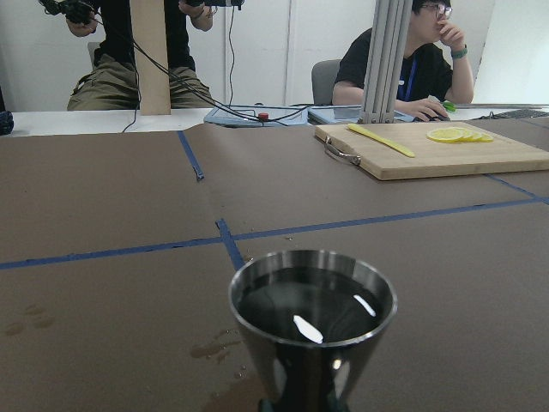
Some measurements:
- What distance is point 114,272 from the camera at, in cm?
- It's about 32.2 centimetres away.
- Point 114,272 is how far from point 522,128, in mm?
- Around 900 millimetres, point to point.
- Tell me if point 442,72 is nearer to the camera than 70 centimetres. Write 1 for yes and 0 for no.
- 0
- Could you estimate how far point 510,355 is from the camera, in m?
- That's 0.258 metres.
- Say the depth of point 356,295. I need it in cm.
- Close to 18.1 centimetres.
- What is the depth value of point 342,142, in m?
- Close to 0.636 metres.
